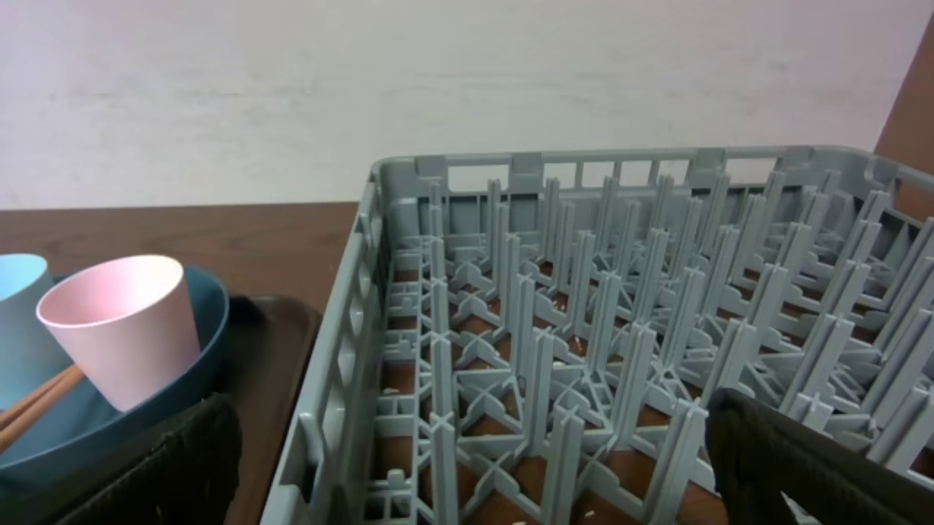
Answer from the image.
how far sideways is the pink cup at 137,325 from the tool tip
Answer in cm. Just the number. Use signs: + is left.
+18.4
tcp to the pink cup at 137,325 along the approach axis, how far
Answer in cm. Just the number.
15.2
